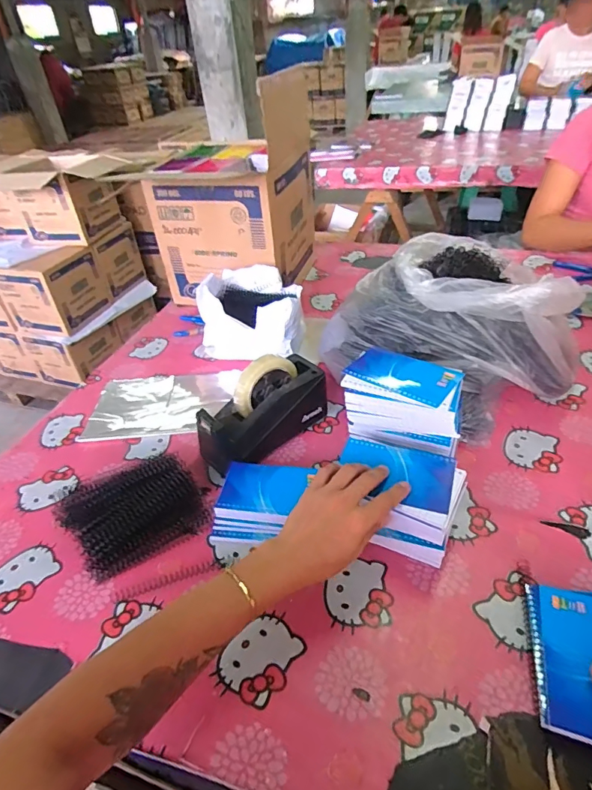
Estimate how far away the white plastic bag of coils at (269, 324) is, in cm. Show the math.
Edges: (198, 313), (303, 313)
True size ≈ 20.8 cm
Size in pixels = 303 - 198 = 105 px
Focal length ≈ 450 px
Depth = focal length * true size / size in pixels = 450 * 20.8 / 105 = 89.1 cm
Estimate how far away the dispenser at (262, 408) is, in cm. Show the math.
Edges: (200, 454), (323, 371)
True size ≈ 22.1 cm
Size in pixels = sqrt((323 - 200)^2 + (454 - 371)^2) = 148 px
Depth = focal length * true size / size in pixels = 450 * 22.1 / 148 = 67.2 cm
